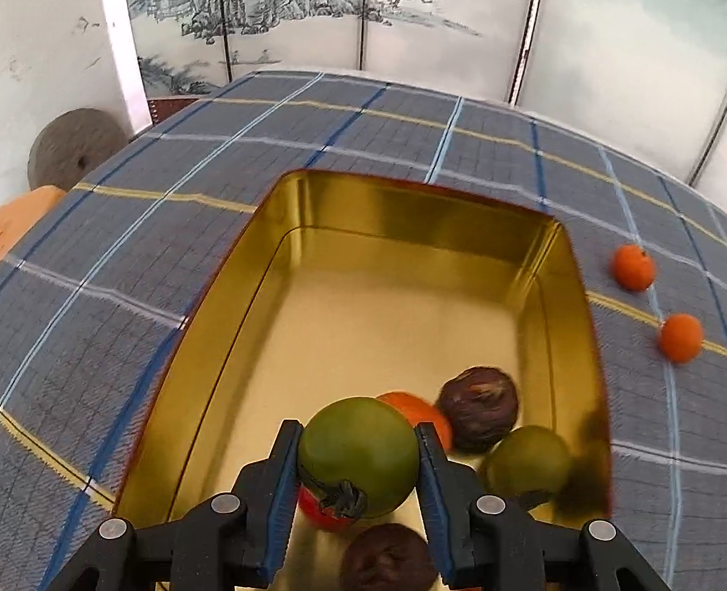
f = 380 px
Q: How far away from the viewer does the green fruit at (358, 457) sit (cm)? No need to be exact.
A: The green fruit at (358, 457) sits about 9 cm away.
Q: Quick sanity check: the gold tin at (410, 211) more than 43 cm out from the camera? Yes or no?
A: no
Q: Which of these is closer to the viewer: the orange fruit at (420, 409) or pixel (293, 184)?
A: The orange fruit at (420, 409) is closer to the camera.
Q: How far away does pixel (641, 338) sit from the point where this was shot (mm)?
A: Its depth is about 215 mm.
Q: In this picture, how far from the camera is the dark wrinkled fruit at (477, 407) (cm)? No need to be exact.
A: Looks like 16 cm.
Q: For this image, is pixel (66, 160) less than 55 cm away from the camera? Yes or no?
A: no
